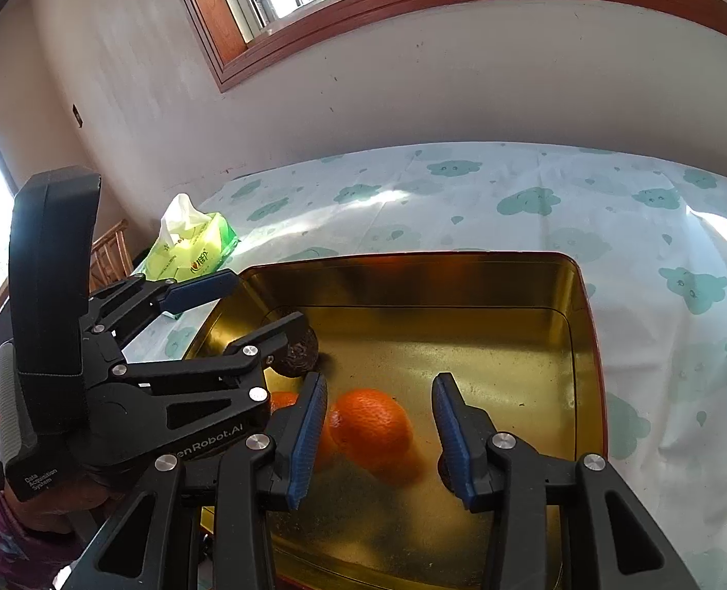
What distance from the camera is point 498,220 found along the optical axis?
261mm

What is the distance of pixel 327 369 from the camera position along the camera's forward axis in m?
0.21

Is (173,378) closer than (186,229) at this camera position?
Yes

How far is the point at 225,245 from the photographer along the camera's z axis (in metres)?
0.37

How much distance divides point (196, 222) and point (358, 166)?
24.2 centimetres

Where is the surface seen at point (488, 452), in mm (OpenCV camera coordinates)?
(33, 42, 72)

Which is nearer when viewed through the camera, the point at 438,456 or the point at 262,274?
the point at 438,456

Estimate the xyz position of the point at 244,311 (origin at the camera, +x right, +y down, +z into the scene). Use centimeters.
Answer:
(-9.5, 1.3, 24.2)

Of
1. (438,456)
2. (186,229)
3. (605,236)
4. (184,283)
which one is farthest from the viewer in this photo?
(186,229)

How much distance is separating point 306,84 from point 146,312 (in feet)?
2.05

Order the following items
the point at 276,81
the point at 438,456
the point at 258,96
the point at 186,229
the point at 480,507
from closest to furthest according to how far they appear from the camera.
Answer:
1. the point at 480,507
2. the point at 438,456
3. the point at 186,229
4. the point at 276,81
5. the point at 258,96

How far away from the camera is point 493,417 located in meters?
0.15

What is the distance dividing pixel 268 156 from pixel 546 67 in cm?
71.1

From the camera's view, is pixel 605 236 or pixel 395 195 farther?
pixel 395 195

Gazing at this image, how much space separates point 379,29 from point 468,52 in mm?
163

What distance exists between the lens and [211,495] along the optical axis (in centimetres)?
6.2

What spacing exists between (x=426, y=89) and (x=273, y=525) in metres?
0.61

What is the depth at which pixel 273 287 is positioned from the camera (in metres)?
0.25

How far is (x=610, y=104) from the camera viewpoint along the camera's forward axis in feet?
0.99

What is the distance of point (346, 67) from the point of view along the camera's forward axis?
50.0 centimetres

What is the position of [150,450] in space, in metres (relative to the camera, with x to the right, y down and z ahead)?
(-0.070, 0.050, 0.076)

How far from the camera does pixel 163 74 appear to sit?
0.71 meters

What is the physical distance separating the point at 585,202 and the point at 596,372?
0.22 meters
